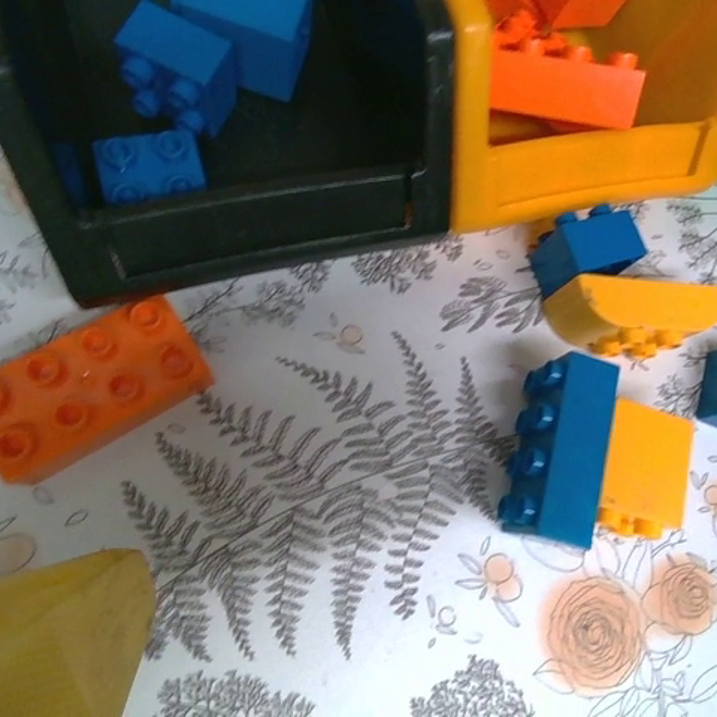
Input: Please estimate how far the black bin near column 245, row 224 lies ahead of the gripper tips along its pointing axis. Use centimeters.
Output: I'd say 10.6 cm.
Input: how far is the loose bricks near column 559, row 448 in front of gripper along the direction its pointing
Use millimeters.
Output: 90 mm forward.
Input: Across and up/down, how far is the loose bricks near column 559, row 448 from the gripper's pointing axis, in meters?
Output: Move 0.040 m right and 0.038 m down.
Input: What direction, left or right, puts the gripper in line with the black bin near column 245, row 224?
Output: The black bin near column 245, row 224? left.
